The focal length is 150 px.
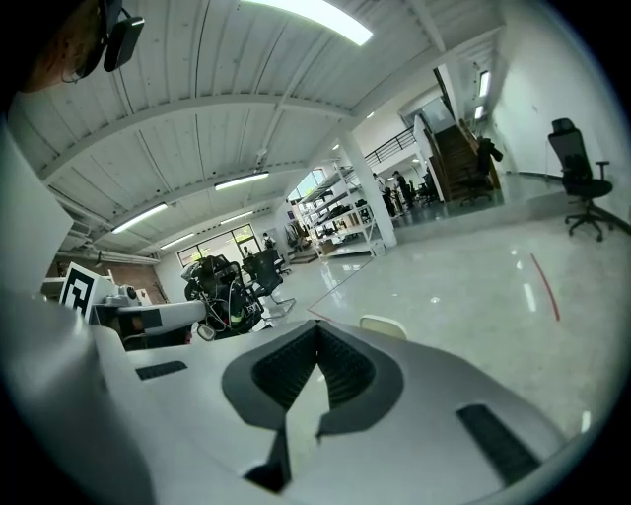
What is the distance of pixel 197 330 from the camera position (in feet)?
3.273

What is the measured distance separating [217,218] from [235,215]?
0.609 m

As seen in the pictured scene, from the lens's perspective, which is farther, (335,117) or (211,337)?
(335,117)

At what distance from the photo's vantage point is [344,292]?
6.488 feet

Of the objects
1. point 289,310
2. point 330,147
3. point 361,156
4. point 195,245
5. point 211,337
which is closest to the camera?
point 211,337

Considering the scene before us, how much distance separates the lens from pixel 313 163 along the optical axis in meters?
3.625

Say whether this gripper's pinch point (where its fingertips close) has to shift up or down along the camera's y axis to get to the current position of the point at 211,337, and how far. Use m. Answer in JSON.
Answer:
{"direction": "down", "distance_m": 0.717}

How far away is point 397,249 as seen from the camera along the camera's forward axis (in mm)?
2610

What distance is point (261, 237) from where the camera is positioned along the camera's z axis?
16.029 ft

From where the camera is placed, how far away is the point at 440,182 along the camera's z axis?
295.9 cm

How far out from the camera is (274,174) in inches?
144.56

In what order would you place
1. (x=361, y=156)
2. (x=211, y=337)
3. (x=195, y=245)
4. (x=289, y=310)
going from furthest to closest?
(x=195, y=245), (x=361, y=156), (x=289, y=310), (x=211, y=337)

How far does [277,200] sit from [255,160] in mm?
2254

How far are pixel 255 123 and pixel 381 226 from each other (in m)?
2.892

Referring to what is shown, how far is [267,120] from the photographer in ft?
6.018

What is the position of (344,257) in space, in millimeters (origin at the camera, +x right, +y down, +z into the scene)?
(679, 176, 3649)

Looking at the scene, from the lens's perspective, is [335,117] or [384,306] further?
[335,117]

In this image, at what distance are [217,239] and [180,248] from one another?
144.6cm

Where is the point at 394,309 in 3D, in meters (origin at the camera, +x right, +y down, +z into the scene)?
(0.708, 0.533, 1.219)

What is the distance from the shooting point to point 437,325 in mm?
815

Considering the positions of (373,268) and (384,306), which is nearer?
(384,306)

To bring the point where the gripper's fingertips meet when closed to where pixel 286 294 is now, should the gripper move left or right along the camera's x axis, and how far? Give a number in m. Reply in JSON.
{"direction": "left", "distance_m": 0.607}

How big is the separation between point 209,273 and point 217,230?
150.40 inches

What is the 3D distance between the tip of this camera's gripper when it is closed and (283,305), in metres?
2.487

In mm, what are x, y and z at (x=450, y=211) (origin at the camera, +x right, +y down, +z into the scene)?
(2515, -745, 2219)

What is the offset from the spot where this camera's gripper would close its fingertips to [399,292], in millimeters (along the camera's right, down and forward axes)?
(869, 382, 1305)

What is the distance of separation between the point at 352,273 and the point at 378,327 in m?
2.127
